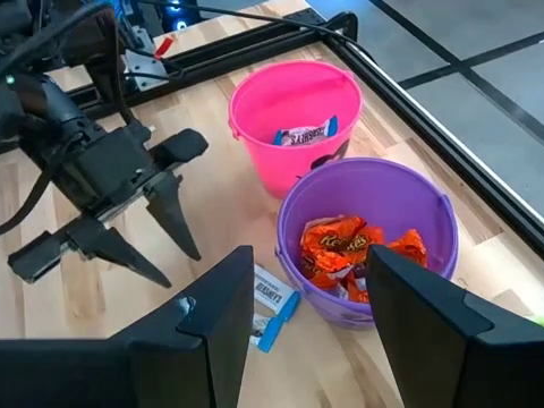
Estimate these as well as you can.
Prompt: Should a planner that only sees the right half of the picture be able to grasp the purple bucket located at (366, 187)?
Response: yes

Prompt: Laying a cloth over one half of the frame, left or right, which half leaves the part of the purple bucket located at (366, 187) covered?
Response: right

